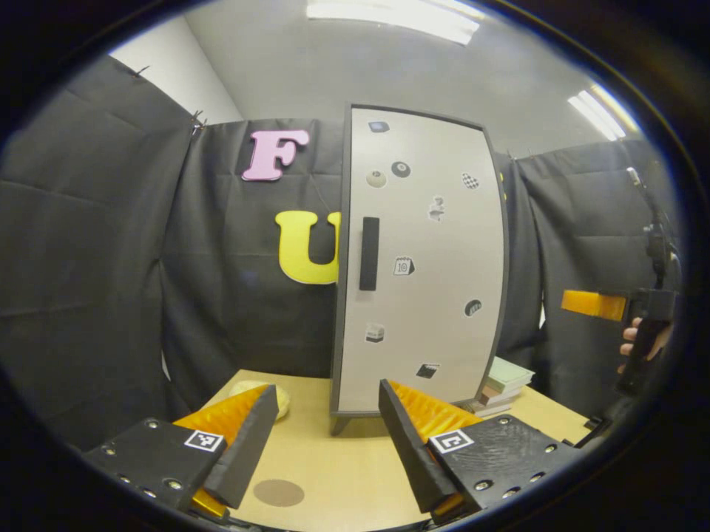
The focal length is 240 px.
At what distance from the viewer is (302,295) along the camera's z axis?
0.887 metres

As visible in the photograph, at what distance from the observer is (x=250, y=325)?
0.854 meters

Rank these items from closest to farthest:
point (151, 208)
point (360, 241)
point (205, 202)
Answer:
point (360, 241), point (151, 208), point (205, 202)

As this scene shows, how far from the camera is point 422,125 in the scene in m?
0.479

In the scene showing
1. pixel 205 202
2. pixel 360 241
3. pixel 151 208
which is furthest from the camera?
pixel 205 202

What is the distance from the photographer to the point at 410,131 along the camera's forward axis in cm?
47.3

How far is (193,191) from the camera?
2.624ft

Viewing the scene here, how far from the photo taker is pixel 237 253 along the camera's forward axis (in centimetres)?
86.0

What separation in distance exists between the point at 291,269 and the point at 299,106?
2.312 meters

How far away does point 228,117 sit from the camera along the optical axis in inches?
67.80

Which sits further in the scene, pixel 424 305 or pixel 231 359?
pixel 231 359

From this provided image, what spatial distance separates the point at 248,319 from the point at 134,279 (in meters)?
0.502

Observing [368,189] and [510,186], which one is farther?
[510,186]

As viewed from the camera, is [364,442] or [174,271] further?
[174,271]

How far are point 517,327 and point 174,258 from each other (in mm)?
1574

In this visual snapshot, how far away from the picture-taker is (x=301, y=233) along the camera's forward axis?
90.6cm

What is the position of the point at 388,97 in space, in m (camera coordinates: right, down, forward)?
(0.404, -1.918, 1.792)

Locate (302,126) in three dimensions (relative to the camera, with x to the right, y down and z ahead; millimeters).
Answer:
(-242, -801, 976)

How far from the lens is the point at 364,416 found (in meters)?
0.462

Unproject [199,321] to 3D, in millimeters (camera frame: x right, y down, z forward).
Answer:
(-638, 264, 798)

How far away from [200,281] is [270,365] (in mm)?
494

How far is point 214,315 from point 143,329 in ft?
1.061

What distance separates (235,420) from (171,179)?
111.9 centimetres
